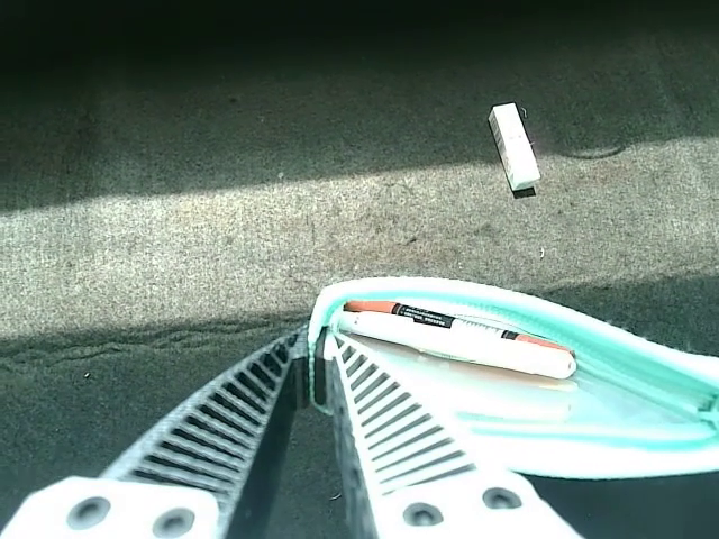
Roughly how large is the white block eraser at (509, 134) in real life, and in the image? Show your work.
Actual span ≈ 5.5 cm
Edges: (500, 106), (527, 187)
Span in the image = √((527 - 500)² + (187 - 106)²) = 85 px
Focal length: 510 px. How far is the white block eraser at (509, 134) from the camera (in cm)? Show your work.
Distance from the camera = focal length × actual span / span in the image = 510 × 5.5 / 85 = 33.0 cm
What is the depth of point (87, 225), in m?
0.317
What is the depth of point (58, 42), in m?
0.340
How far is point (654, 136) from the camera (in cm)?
32.1
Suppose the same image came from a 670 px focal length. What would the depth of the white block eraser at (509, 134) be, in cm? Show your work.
Distance from the camera = focal length × actual span / span in the image = 670 × 5.5 / 85 = 43.4 cm
